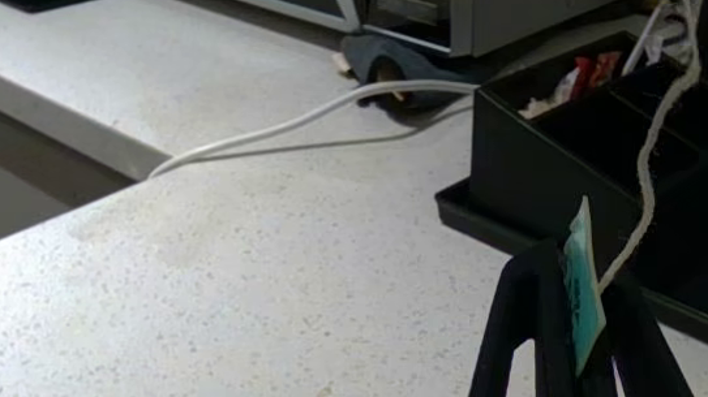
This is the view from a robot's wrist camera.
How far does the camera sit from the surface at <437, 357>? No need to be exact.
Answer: Around 17in.
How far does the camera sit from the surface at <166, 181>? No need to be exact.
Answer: Around 24in.
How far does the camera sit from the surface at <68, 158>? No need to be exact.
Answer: Around 31in.
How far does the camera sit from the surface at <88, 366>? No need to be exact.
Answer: Around 17in.
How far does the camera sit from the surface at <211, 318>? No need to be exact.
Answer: Around 18in.
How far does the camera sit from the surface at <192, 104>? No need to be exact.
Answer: Around 28in.
